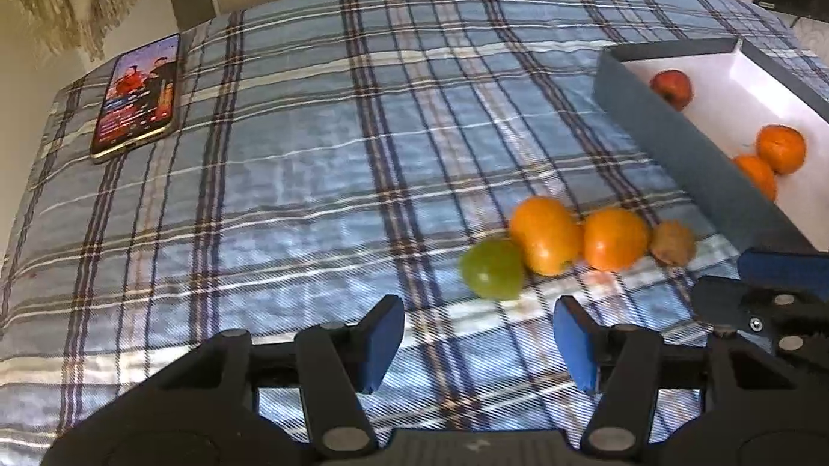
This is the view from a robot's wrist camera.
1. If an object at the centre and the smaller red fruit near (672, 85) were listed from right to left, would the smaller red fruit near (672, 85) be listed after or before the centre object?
before
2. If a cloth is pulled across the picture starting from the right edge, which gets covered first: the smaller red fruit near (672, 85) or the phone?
the smaller red fruit
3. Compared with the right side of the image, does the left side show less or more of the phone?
more
